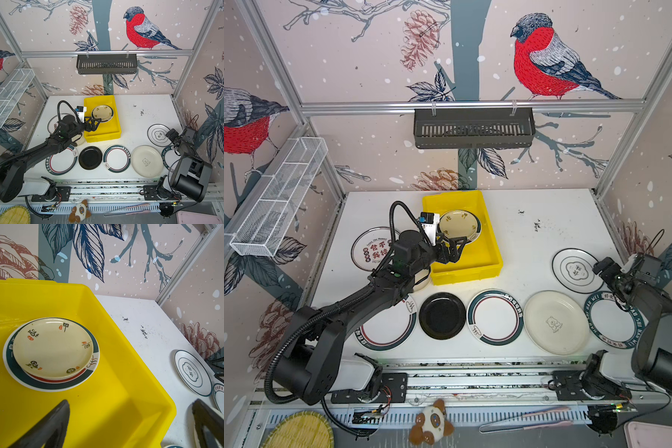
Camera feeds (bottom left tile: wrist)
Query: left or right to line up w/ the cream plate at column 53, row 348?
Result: Left.
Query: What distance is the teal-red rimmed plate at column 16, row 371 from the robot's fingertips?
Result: 23 cm.
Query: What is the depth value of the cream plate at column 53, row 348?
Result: 28 cm.
